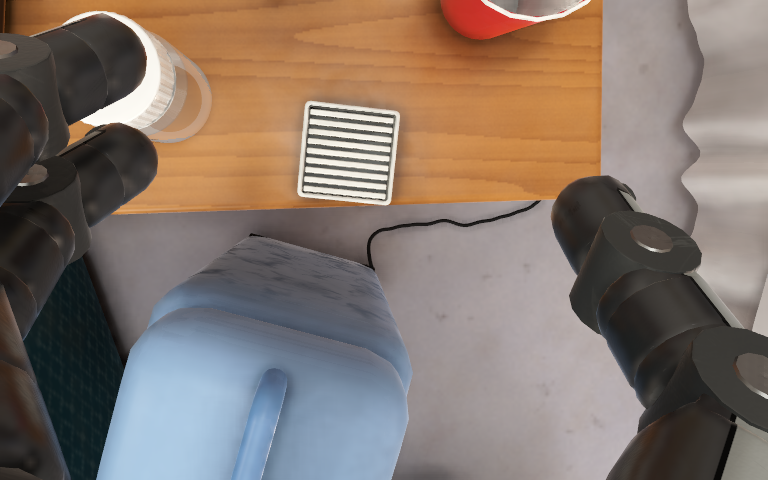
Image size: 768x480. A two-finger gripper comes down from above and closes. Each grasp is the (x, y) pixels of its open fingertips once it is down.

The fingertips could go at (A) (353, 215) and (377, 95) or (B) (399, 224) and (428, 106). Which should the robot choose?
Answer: A

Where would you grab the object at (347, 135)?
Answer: [[286, 147], [409, 160]]

